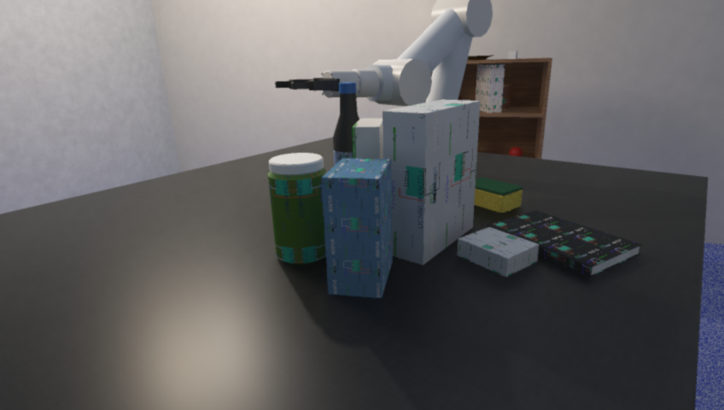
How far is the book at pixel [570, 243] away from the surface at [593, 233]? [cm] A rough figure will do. 6 centimeters.
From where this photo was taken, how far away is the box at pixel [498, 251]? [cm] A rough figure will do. 55 centimeters.
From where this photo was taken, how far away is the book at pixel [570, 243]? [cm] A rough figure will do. 60 centimeters.
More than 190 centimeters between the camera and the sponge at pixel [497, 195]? Nope.
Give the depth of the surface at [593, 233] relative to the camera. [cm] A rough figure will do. 63 centimeters.
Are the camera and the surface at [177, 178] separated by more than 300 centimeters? Nope.
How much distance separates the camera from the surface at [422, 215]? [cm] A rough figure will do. 56 centimeters.
